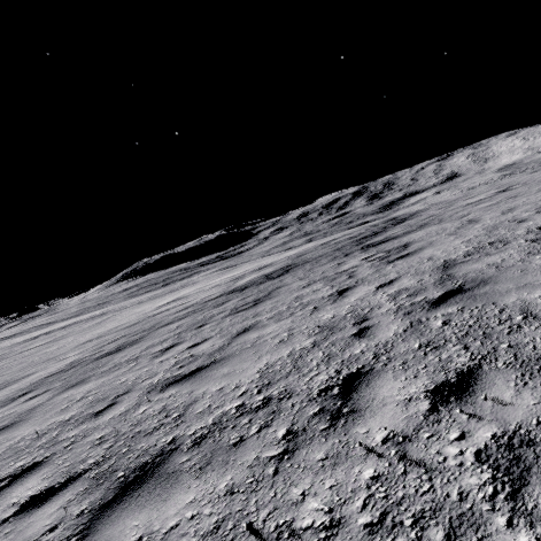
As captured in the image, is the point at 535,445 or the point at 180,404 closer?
the point at 535,445

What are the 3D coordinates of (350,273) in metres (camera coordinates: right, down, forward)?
(2.10, 0.09, 9.37)

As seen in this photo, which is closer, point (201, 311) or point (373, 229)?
point (201, 311)

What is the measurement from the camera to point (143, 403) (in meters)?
5.55

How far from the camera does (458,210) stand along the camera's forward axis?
47.4 ft

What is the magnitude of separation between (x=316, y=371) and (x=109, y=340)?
1148cm

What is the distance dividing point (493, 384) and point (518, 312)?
4.62 ft

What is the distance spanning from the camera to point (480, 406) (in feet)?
8.89

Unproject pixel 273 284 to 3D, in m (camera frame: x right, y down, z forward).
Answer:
(0.16, 0.47, 12.68)

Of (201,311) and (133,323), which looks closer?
(201,311)

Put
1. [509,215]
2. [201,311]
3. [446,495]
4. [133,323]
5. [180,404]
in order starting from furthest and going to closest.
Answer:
1. [133,323]
2. [201,311]
3. [509,215]
4. [180,404]
5. [446,495]

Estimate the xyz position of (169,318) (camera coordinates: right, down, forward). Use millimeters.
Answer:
(-3636, 1747, 13775)

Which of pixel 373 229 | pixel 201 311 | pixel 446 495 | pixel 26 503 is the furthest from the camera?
pixel 373 229

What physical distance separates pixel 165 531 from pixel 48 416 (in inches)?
199

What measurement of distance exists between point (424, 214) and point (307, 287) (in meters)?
11.8

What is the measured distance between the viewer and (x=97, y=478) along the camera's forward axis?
3906mm

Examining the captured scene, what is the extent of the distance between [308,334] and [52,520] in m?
3.61

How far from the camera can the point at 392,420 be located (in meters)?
2.95

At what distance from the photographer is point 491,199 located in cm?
1448

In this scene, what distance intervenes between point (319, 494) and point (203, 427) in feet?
6.20

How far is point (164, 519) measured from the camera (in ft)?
9.48

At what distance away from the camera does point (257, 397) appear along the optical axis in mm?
4279

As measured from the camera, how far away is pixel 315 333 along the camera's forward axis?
18.7 ft
